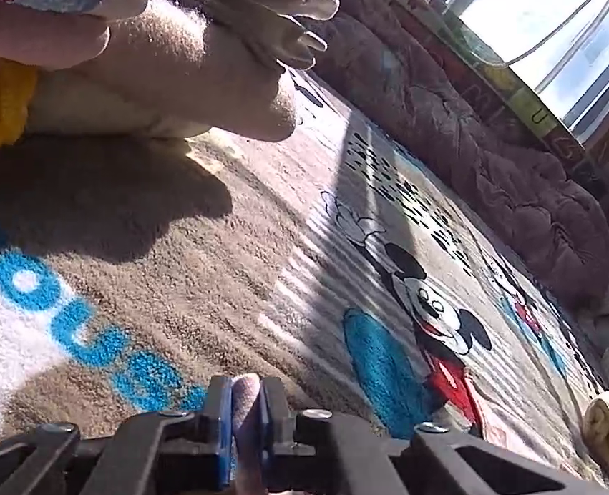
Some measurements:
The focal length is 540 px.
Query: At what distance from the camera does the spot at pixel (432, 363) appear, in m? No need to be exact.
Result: 0.42 m, roughly.
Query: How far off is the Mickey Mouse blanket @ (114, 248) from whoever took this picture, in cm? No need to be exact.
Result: 24 cm, roughly.
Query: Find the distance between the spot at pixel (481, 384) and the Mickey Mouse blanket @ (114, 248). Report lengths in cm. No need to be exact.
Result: Close to 35 cm.
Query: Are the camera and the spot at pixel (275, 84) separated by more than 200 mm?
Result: yes
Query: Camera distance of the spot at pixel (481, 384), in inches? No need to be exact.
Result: Estimated at 18 in.
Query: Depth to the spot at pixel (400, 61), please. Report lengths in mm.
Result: Close to 1498 mm.
